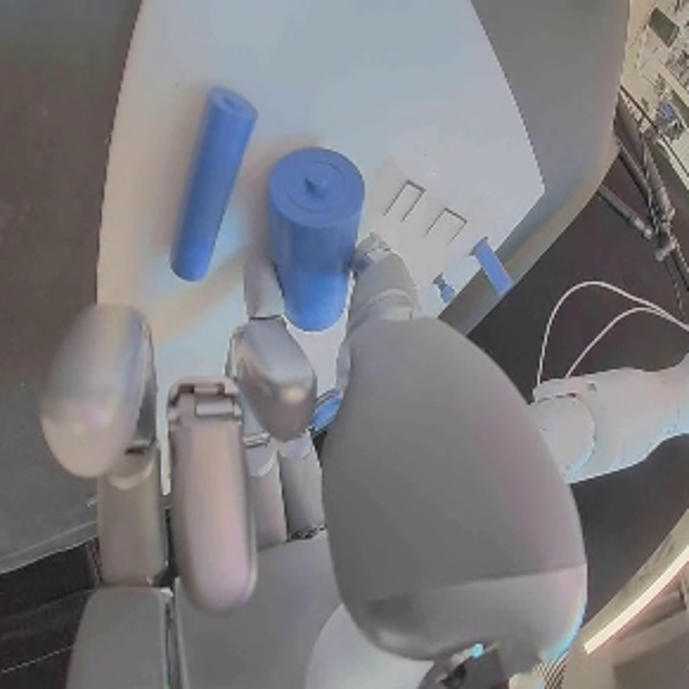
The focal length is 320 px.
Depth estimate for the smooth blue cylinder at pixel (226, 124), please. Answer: Its depth is about 7.0 cm.
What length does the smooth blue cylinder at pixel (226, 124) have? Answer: It's about 4.9 cm long.
